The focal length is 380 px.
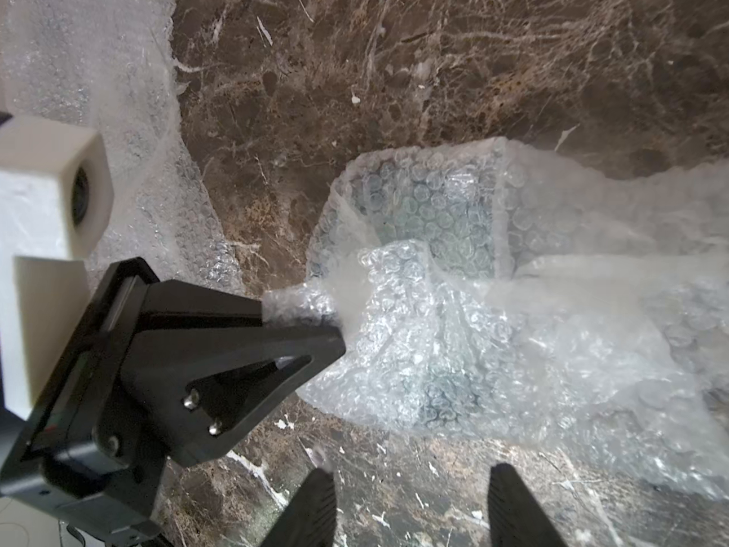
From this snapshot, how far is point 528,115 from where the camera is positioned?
0.188 m

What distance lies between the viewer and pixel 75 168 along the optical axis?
117 millimetres

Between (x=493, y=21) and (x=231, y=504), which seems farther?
(x=231, y=504)

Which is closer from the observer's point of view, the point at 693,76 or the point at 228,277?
the point at 693,76

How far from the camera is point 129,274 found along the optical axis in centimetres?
19.5

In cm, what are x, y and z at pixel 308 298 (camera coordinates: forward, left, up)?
(15.4, 2.1, -0.9)

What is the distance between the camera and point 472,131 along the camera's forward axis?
207 mm

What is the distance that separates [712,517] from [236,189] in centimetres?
36.7

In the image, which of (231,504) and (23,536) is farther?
(23,536)

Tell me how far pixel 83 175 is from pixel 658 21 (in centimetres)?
22.6

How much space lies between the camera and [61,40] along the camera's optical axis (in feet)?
1.522

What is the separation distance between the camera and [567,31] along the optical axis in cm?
17.3

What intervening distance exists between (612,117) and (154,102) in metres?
0.403

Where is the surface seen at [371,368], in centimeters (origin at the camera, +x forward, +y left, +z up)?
(16.3, -0.4, -3.8)

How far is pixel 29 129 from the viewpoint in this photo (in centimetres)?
11.6

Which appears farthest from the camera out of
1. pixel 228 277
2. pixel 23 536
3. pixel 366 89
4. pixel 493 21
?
pixel 23 536

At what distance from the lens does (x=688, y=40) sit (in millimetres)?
145

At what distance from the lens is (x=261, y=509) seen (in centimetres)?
37.0

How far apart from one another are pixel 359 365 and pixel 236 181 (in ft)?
0.762

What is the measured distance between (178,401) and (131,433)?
0.016 metres

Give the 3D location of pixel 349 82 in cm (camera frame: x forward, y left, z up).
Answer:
(25.5, 0.9, 11.9)

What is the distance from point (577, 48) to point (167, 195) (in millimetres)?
369

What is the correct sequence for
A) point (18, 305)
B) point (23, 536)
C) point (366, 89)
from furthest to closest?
1. point (23, 536)
2. point (366, 89)
3. point (18, 305)
